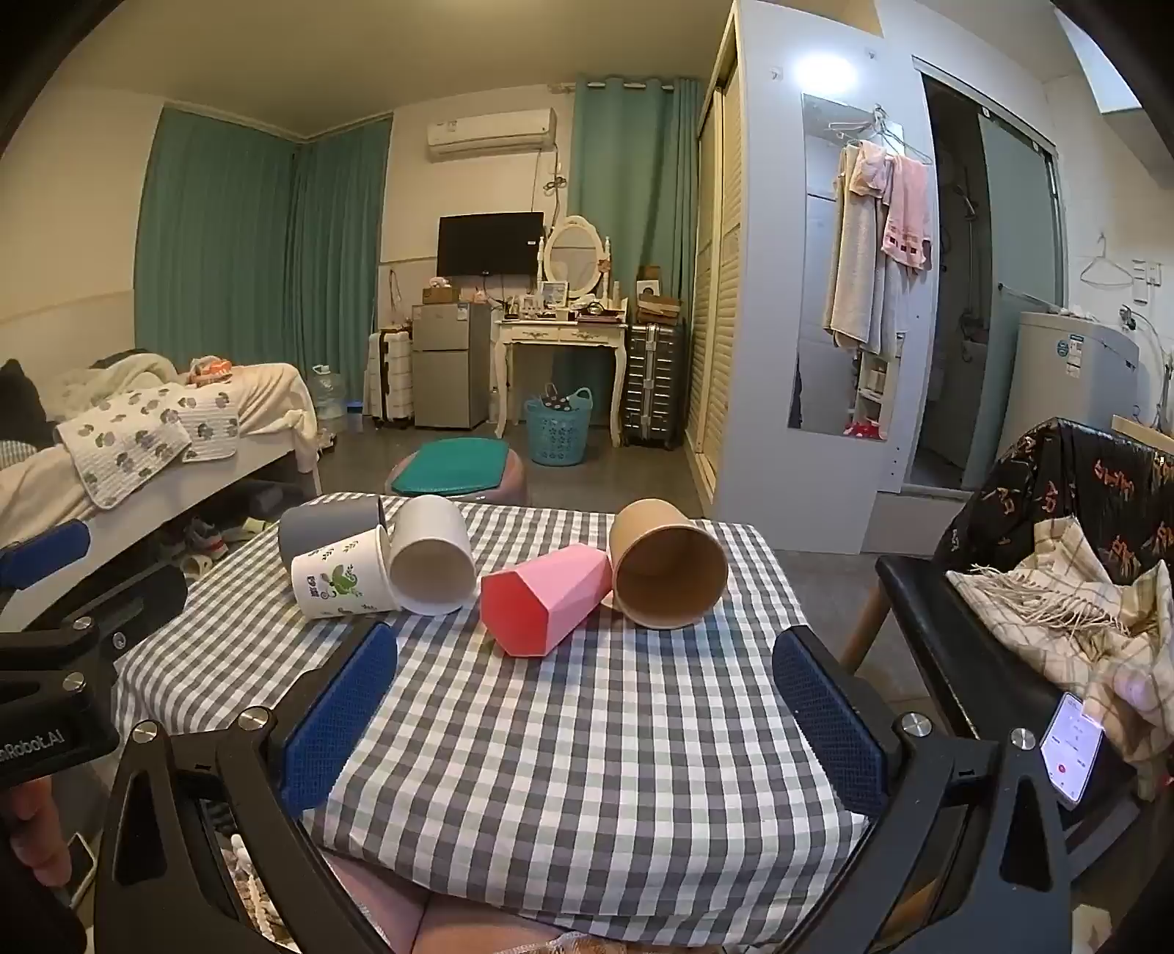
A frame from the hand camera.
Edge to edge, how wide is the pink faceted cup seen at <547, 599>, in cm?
6.0 cm.
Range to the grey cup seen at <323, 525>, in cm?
35.0 cm.
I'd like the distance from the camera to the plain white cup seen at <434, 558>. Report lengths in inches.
13.0 in.
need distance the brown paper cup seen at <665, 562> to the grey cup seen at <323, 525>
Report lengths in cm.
30.6 cm.
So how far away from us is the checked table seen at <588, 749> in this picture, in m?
0.231 m.
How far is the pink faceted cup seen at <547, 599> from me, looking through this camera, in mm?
286 mm.
